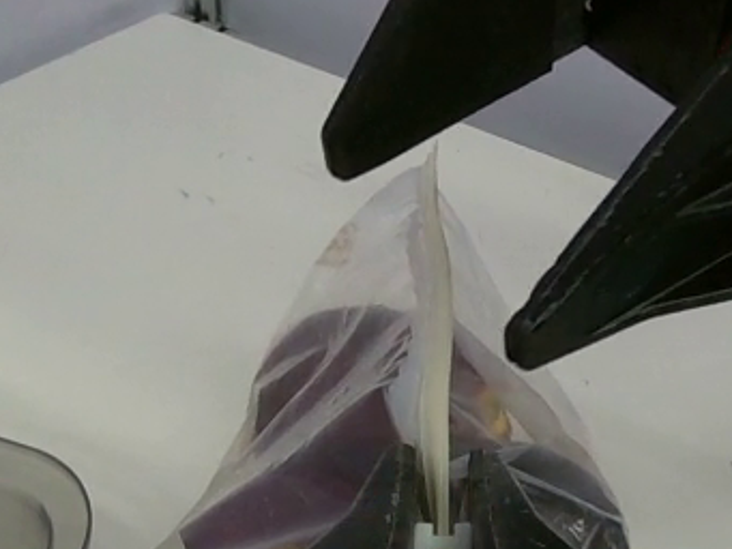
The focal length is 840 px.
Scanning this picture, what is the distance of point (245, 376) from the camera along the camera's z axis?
482mm

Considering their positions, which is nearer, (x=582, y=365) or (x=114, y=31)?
(x=582, y=365)

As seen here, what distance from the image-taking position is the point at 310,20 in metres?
0.85

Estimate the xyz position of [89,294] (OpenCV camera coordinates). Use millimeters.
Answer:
(-165, 14, 526)

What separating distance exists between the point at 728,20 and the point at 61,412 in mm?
386

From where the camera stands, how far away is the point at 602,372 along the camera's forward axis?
50.6 centimetres

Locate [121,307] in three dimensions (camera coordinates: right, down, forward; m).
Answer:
(-0.145, 0.021, 0.520)

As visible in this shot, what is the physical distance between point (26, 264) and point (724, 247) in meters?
0.47

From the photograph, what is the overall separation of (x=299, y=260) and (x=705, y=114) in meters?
0.45

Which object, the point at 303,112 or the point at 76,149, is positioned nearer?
the point at 76,149

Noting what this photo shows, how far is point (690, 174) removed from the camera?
133mm

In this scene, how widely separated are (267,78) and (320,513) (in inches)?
24.48

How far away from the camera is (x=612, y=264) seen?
0.458ft

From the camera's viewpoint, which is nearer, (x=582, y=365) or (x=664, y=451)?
(x=664, y=451)

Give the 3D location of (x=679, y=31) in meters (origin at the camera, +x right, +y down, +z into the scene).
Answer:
(0.070, -0.054, 0.186)

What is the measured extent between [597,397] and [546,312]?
0.37 meters

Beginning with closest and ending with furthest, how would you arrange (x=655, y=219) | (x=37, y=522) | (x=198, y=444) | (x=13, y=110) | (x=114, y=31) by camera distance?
(x=655, y=219) < (x=37, y=522) < (x=198, y=444) < (x=13, y=110) < (x=114, y=31)

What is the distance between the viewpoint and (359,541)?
9.7cm

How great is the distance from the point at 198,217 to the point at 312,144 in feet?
0.42

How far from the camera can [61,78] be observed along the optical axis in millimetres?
724

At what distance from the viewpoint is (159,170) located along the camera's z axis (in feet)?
2.08

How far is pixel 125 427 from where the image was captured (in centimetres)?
44.8

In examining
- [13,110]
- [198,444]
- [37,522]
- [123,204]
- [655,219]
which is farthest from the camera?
[13,110]
